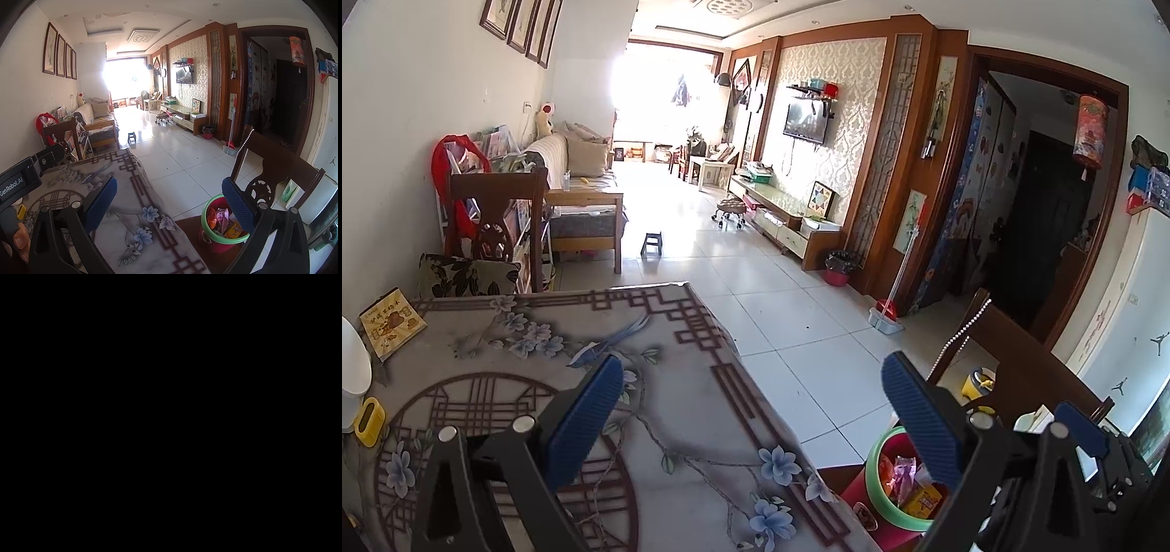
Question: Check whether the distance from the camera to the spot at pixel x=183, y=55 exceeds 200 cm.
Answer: Yep

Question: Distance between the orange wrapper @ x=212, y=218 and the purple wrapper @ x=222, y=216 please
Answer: Approximately 4.9 cm

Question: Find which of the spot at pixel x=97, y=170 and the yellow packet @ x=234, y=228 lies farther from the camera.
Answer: The spot at pixel x=97, y=170

